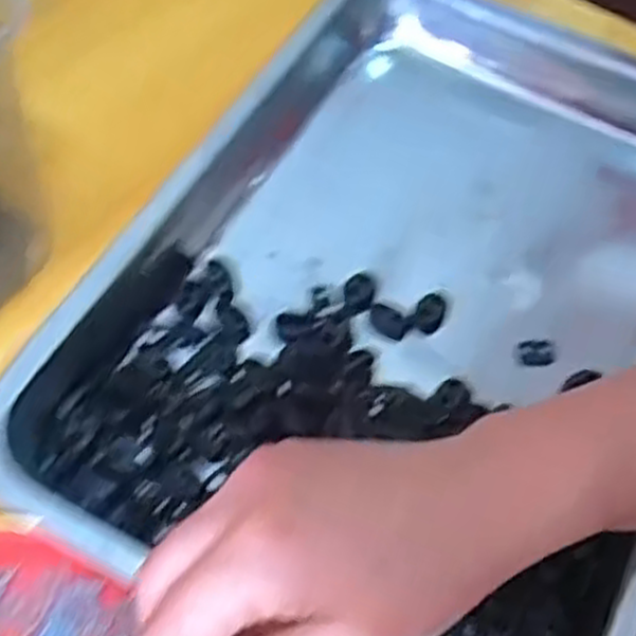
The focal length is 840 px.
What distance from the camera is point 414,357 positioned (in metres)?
0.400

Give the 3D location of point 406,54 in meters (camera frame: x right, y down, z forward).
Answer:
(0.054, -0.158, 0.503)

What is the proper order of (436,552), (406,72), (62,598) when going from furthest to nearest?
1. (406,72)
2. (62,598)
3. (436,552)

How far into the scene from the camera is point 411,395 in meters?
0.382

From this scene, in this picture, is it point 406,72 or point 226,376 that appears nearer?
point 226,376

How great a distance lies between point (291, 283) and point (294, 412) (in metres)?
0.078

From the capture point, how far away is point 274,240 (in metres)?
0.444

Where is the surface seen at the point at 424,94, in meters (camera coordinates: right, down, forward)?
(0.064, -0.134, 0.502)

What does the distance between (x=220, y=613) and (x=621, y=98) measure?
14.58 inches

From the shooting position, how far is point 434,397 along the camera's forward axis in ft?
1.253

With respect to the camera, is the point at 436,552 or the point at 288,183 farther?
the point at 288,183

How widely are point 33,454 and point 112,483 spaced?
3.9 cm

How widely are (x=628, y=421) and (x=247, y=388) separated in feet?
0.581

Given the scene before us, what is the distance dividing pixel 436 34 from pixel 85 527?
0.340 m

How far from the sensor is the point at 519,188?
1.534 ft

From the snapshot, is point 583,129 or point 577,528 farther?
point 583,129

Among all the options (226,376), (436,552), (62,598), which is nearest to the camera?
(436,552)

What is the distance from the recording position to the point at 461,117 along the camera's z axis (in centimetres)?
49.3

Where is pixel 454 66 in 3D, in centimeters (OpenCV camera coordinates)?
(8.1, -14.9, 49.7)

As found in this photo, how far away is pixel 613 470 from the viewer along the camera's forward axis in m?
0.265

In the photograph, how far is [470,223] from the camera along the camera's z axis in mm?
449

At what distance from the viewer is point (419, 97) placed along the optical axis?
50.2 cm

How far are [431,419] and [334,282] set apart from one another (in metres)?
0.090
